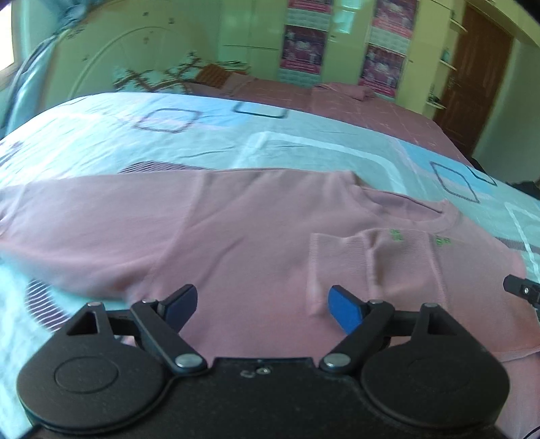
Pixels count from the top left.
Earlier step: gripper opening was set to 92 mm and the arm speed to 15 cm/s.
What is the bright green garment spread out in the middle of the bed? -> The garment spread out there is dusty pink, not bright green, and it looks like a long-sleeved top.
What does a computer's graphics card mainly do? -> It renders the images and video that are shown on the screen.
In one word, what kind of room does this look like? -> Bedroom
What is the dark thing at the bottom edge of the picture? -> It is the black gripper of the robot or hand-held device, with two jaws that have blue parts.
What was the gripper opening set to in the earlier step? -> 92 mm
So how far away from us is the pink long-sleeved sweater at pixel (243, 236) in this picture? -> I'd estimate 9in.
